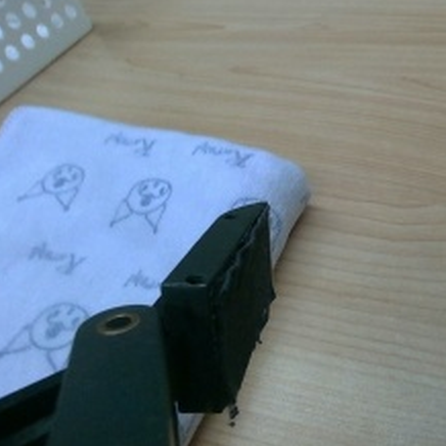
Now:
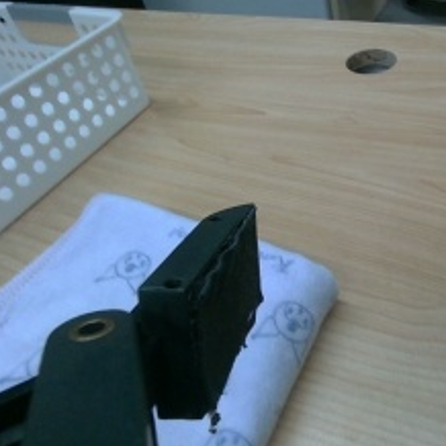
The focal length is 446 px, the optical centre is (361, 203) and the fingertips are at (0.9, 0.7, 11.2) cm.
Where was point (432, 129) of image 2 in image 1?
[413, 28]
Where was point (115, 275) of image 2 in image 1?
[42, 191]
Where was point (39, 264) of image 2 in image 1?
out of view
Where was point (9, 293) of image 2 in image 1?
out of view
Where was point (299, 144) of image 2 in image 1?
[263, 53]
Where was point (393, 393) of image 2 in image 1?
[381, 300]
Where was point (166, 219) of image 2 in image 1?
[101, 127]
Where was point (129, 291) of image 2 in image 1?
[59, 207]
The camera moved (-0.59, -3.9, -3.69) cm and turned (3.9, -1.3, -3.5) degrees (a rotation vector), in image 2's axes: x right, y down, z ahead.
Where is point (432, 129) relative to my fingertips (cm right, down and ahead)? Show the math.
In image 1: (413, 28)
Lens distortion: small
Without the rotation = (413, 28) rotated by (-3.9, 1.3, 3.5) degrees = (431, 65)
Disparity in y = 65 - 129 = -64 px
Pixels from centre = 65 - 203 = -138 px
Depth = (focal length · move down - pixels from centre · move ahead) / disparity = (446 · (-3.9) - (-138) · (-3.69)) / (-64) = (-1739.4 - 509.22) / (-64) = -2248.62 / (-64) = 35.1 cm
Right of the camera = (x - centre x) · depth / focal length = (432 - 361) · 35.1 / 446 = 5.6 cm
Down from the camera = (y - centre y) · depth / focal length = (129 - 203) · 35.1 / 446 = -5.8 cm
From the fingertips = (right, down, depth) - fingertips = (5.6, -5.8, 35.1) - (0.9, 0.7, 11.2) = (4.7, -6.5, 23.9) cm
If I closed now, would that point be between the fingertips? no
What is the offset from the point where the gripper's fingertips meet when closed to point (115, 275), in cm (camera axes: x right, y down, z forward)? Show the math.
In image 1: (42, 191)
Lens distortion: small
Without the rotation = (42, 191) rotated by (-3.9, 1.3, 3.5) degrees = (58, 202)
Disparity in y = 202 - 275 = -73 px
Pixels from centre = 202 - 203 = -1 px
Depth = (focal length · move down - pixels from centre · move ahead) / disparity = (446 · (-3.9) - (-1) · (-3.69)) / (-73) = (-1739.4 - 3.69) / (-73) = -1743.09 / (-73) = 23.9 cm
Right of the camera = (x - centre x) · depth / focal length = (115 - 361) · 23.9 / 446 = -13.2 cm
Down from the camera = (y - centre y) · depth / focal length = (275 - 203) · 23.9 / 446 = 3.9 cm
From the fingertips = (right, down, depth) - fingertips = (-13.2, 3.9, 23.9) - (0.9, 0.7, 11.2) = (-14.1, 3.2, 12.7) cm
If I closed now, would that point be between the fingertips? no
